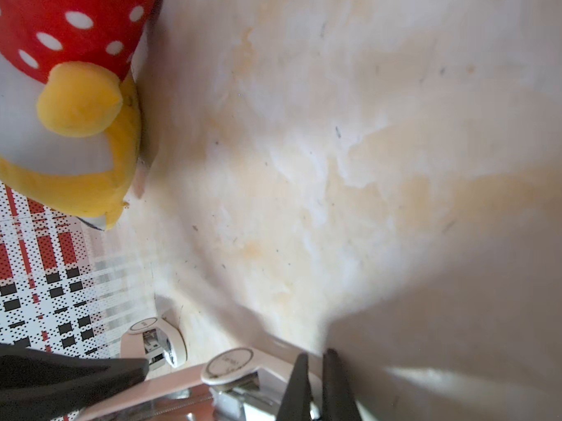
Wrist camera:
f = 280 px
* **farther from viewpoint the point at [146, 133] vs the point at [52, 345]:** The point at [52, 345].
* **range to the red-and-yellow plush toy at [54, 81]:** 13.9 cm.
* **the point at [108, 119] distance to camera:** 14.7 cm.
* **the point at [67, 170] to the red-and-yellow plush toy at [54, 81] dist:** 4.8 cm.
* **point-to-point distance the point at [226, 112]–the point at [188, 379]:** 10.9 cm.
